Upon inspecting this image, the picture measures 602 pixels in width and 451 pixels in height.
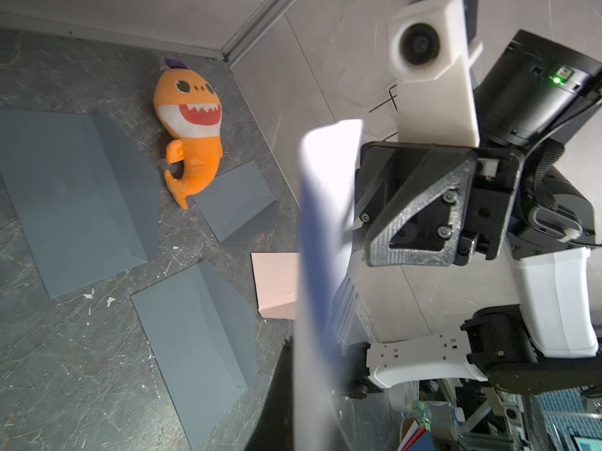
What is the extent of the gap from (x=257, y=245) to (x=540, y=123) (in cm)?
47.9

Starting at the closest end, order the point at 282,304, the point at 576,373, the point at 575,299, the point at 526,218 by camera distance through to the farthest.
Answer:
the point at 526,218, the point at 575,299, the point at 576,373, the point at 282,304

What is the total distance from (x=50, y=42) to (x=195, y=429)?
557mm

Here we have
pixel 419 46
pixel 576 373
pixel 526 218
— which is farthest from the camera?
pixel 576 373

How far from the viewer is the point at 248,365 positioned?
0.46 metres

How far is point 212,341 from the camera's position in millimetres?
418

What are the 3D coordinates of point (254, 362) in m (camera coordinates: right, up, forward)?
(-0.086, -0.234, 0.469)

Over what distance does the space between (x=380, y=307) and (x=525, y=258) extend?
0.64 m

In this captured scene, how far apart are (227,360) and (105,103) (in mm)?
437

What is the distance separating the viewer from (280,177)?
71.6 centimetres

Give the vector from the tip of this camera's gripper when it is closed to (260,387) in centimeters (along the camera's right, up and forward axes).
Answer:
(-7.2, -22.6, 36.9)

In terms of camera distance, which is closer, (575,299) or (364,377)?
(575,299)

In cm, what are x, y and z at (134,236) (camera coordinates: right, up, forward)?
(-24.5, -1.4, 36.8)

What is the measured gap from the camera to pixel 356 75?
2.053 feet

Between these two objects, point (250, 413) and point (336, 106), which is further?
point (336, 106)

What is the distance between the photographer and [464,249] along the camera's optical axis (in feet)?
0.52

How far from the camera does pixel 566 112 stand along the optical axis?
18.0 cm

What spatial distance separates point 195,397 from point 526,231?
0.45 m

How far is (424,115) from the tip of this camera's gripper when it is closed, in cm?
14.8

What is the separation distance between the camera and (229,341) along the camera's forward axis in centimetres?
44.2

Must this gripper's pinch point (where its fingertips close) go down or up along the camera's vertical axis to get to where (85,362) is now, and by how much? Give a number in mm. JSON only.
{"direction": "down", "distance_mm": 100}

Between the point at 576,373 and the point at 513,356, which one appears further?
the point at 513,356

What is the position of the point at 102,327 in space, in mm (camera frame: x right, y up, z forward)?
(-244, -117, 311)

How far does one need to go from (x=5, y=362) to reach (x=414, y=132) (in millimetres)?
412

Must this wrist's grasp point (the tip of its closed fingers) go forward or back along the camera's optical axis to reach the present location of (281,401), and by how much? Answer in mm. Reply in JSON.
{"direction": "back", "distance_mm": 29}

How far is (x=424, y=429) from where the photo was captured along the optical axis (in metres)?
0.75

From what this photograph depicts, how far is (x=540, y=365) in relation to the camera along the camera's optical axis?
0.33 metres
